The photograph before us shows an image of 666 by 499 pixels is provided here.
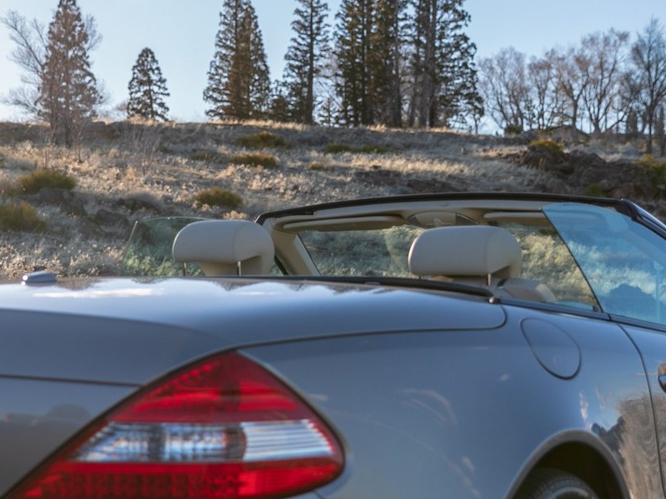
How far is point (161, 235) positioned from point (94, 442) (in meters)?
3.51

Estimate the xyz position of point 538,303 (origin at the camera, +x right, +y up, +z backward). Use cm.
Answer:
(49, -13, -302)

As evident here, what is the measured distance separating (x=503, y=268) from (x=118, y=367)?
1422 millimetres

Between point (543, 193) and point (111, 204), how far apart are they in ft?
77.9

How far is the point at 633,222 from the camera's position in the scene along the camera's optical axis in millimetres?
3906

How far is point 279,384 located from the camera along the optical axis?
7.23ft

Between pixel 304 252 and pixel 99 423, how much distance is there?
245 centimetres

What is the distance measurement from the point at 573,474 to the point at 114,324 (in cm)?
115

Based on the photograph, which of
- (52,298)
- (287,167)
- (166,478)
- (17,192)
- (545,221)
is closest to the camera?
(166,478)

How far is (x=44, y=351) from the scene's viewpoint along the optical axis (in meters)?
2.24

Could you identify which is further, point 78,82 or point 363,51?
point 363,51

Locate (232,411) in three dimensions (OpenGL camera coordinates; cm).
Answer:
(-18, -28, -215)

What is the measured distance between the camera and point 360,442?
7.38 feet

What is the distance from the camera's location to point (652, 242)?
393 centimetres

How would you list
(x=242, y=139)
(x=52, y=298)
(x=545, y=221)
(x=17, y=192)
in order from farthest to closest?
(x=242, y=139)
(x=17, y=192)
(x=545, y=221)
(x=52, y=298)

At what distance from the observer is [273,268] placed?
4.40 metres

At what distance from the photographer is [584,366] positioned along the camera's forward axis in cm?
288

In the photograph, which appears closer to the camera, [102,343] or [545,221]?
[102,343]

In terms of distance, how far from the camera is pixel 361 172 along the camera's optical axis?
129 ft

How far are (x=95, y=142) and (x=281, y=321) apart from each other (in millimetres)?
45263

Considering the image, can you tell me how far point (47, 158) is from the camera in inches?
1366

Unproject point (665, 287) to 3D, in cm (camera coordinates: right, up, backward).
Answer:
(102, -12, -389)

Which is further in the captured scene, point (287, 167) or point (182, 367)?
point (287, 167)
